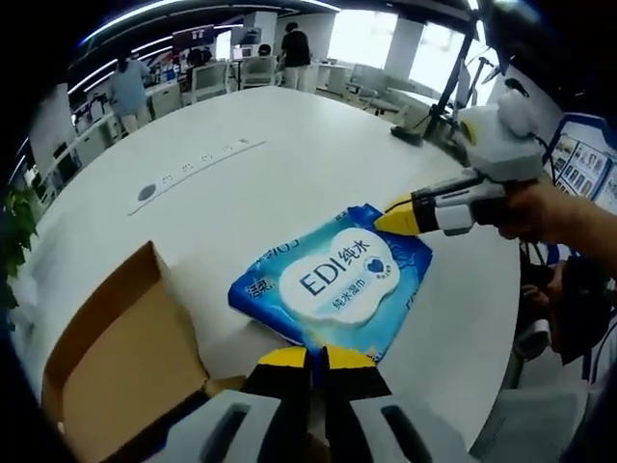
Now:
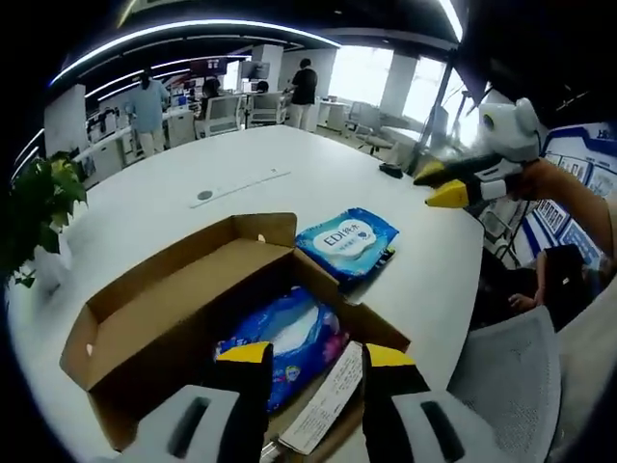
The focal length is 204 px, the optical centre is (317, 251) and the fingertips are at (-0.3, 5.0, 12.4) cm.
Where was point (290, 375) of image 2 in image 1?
out of view
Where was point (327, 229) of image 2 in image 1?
[308, 250]
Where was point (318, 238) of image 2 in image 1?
[289, 276]
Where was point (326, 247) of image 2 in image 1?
[305, 300]
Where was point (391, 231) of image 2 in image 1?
[423, 253]
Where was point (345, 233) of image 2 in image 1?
[344, 264]
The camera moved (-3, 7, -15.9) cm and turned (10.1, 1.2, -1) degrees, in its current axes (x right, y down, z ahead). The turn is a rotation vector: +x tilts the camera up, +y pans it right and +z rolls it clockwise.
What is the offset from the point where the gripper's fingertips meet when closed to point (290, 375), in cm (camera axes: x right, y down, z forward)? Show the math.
Same point in image 1: out of view, so can't triangulate
Depth by eye ≈ 15.8 cm
Right of the camera ≈ -2.5 cm
Down from the camera ≈ 11.2 cm
From the fingertips = (right, down, depth) - fingertips = (-2.5, 11.2, 15.8) - (-0.3, 5.0, 12.4) = (-2.2, 6.2, 3.4) cm
Would closing now pinch that exact spot? no
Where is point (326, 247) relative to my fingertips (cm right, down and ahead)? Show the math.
Same point in image 1: (305, 300)
Lens distortion: small
Corrected for the turn = (305, 300) rotated by (-10.1, -1.2, 1) degrees = (299, 340)
Shift in y = 340 - 247 = 93 px
Pixels from centre = 340 - 251 = 89 px
Depth = (focal length * move down - pixels from centre * move ahead) / shift = (204 * 7 - 89 * (-15.9)) / 93 = (1428 - (-1415.1)) / 93 = 2843.1 / 93 = 30.6 cm
Right of the camera = (x - centre x) * depth / focal length = (326 - 317) * 30.6 / 204 = 1.4 cm
Down from the camera = (y - centre y) * depth / focal length = (247 - 251) * 30.6 / 204 = -0.6 cm
From the fingertips = (right, down, depth) - fingertips = (1.4, -0.6, 30.6) - (-0.3, 5.0, 12.4) = (1.7, -5.6, 18.2) cm
Would closing now pinch that exact spot? no
